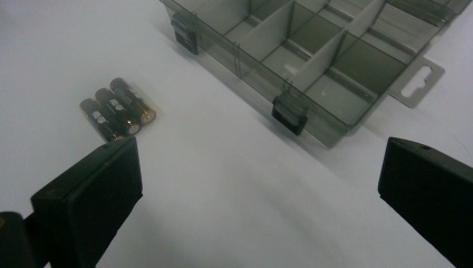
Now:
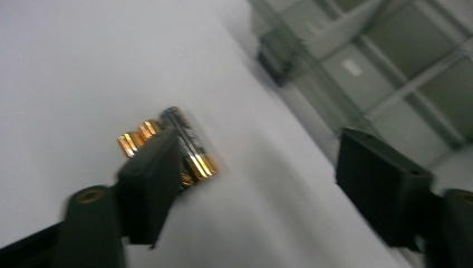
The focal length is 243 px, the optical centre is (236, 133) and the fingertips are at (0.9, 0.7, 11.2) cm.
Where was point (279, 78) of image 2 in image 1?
[192, 48]
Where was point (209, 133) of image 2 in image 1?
[147, 92]
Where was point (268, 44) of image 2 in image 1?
[176, 23]
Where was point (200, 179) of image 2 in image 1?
[141, 118]
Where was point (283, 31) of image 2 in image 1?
[182, 11]
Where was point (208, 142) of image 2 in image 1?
[146, 96]
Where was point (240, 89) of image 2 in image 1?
[168, 62]
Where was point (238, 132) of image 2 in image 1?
[169, 88]
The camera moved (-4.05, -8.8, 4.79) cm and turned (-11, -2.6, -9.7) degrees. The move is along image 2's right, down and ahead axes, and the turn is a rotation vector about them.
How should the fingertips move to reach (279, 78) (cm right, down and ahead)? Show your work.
Same point in image 1: (192, 48)
Lens distortion: small
With the camera's turn undone = (192, 48) rotated by (11, 2.6, 9.7) degrees = (220, -14)
Shift in y = -14 − 78 = -92 px
Pixels from centre = -14 − 133 = -147 px
Depth = (focal length × move down − pixels from centre × move ahead) / shift = (243 × (-8.8) − (-147) × 4.79) / (-92) = (-2138.4 − (-704.13)) / (-92) = -1434.27 / (-92) = 15.6 cm
Right of the camera = (x − centre x) × depth / focal length = (279 − 236) × 15.6 / 243 = 2.8 cm
Down from the camera = (y − centre y) × depth / focal length = (78 − 133) × 15.6 / 243 = -3.5 cm
Offset = (right, down, depth) − fingertips = (2.8, -3.5, 15.6) − (0.9, 0.7, 11.2) = (1.9, -4.2, 4.4) cm
Would the fingertips close on that exact spot? no
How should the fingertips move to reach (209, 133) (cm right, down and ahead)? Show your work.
Same point in image 1: (147, 92)
Lens distortion: small
With the camera's turn undone = (147, 92) rotated by (11, 2.6, 9.7) degrees = (167, 29)
Shift in y = 29 − 133 = -104 px
Pixels from centre = 29 − 133 = -104 px
Depth = (focal length × move down − pixels from centre × move ahead) / shift = (243 × (-8.8) − (-104) × 4.79) / (-104) = (-2138.4 − (-498.16)) / (-104) = -1640.24 / (-104) = 15.8 cm
Right of the camera = (x − centre x) × depth / focal length = (209 − 236) × 15.8 / 243 = -1.8 cm
Down from the camera = (y − centre y) × depth / focal length = (133 − 133) × 15.8 / 243 = 0.0 cm
Offset = (right, down, depth) − fingertips = (-1.8, 0.0, 15.8) − (0.9, 0.7, 11.2) = (-2.7, -0.7, 4.6) cm
Would the fingertips close on that exact spot? no
